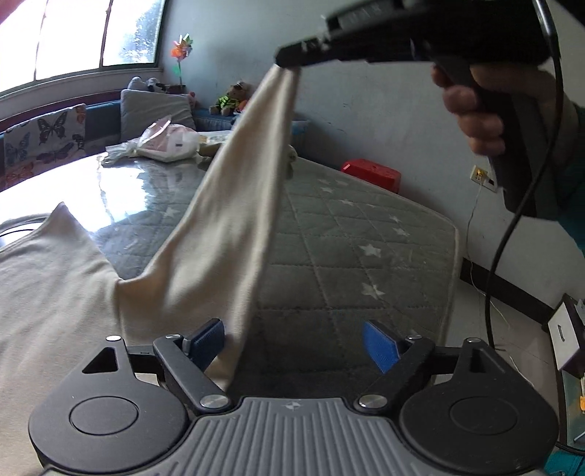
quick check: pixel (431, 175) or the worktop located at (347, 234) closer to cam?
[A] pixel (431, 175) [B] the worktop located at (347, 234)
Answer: B
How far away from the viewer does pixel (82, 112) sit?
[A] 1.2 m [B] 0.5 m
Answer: A
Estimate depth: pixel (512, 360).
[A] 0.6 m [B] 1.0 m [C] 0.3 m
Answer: B
